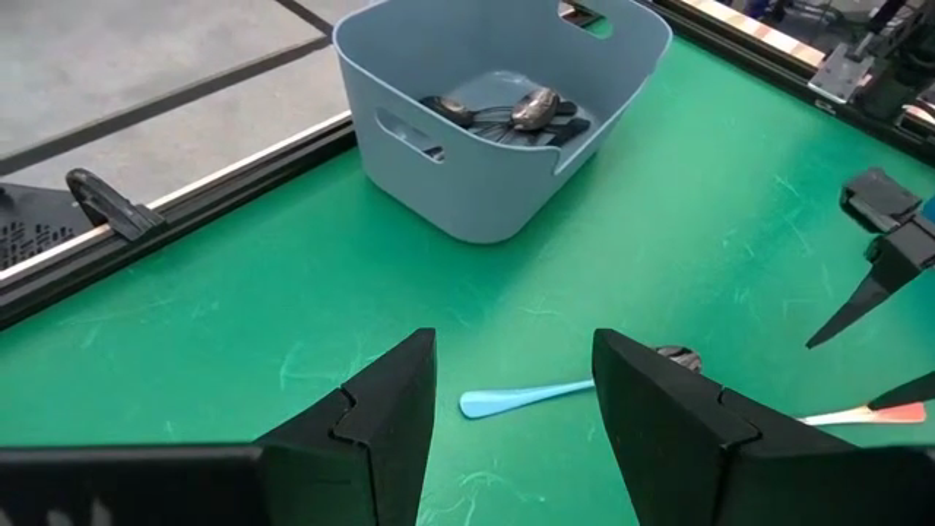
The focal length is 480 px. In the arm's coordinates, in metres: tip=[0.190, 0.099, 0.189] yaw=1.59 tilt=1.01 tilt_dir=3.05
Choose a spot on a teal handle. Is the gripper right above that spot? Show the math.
Teal handle: at (482, 403)
Going straight down, the gripper lands at: (434, 511)
Gap right in the image ≈ 0.028 m
Gap up in the image ≈ 0.062 m
Image right, in the arm's axes = (cos(yaw), sin(yaw)) = (cos(1.59), sin(1.59)) = (-0.019, 1.000)
Image up, in the arm's axes = (-sin(yaw), cos(yaw)) = (-1.000, -0.019)
Move = gap right × image right + gap up × image up = 0.028 × (-0.019, 1.000) + 0.062 × (-1.000, -0.019) = (-0.063, 0.027) m
New position = tip + move = (0.190, 0.099) + (-0.063, 0.027) = (0.127, 0.126) m
Distance to move = √((-0.063)² + 0.027²) = 0.069 m
Lined up (within 0.02 m)? 0.069 ≥ 0.02, so no
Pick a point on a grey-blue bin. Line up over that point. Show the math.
Grey-blue bin: at (475, 51)
Going straight down, the gripper lands at: (434, 511)
Gap right in the image ≈ 0.018 m
Gap up in the image ≈ 0.413 m
Image right, in the arm's axes = (cos(yaw), sin(yaw)) = (cos(1.59), sin(1.59)) = (-0.019, 1.000)
Image up, in the arm's axes = (-sin(yaw), cos(yaw)) = (-1.000, -0.019)
Move = gap right × image right + gap up × image up = 0.018 × (-0.019, 1.000) + 0.413 × (-1.000, -0.019) = (-0.413, 0.010) m
New position = tip + move = (0.190, 0.099) + (-0.413, 0.010) = (-0.223, 0.109) m
Distance to move = √((-0.413)² + 0.010²) = 0.413 m
Lined up before moving (within 0.02 m)? 0.413 ≥ 0.02, so no
